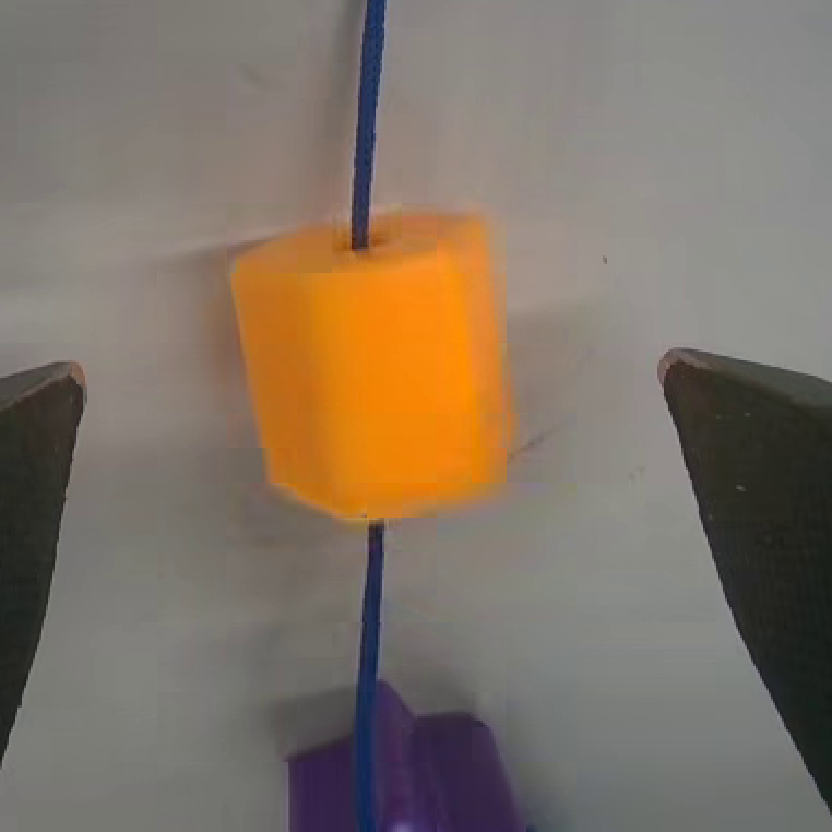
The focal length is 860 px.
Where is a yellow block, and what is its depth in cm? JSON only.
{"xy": [376, 346], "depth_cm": 9.6}
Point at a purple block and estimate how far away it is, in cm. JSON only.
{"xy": [440, 778], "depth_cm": 13.2}
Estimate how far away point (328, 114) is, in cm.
11.5
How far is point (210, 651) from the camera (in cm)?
13.5
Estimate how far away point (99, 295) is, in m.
0.118
